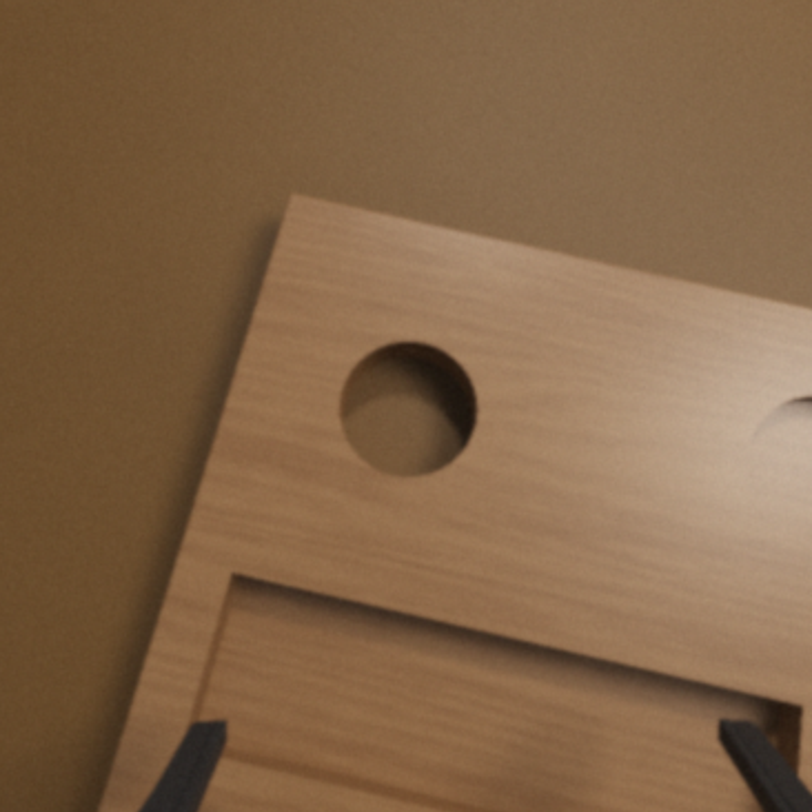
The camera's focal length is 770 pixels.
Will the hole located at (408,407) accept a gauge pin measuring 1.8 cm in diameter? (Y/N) Y
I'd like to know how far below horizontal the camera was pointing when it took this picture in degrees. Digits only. 78
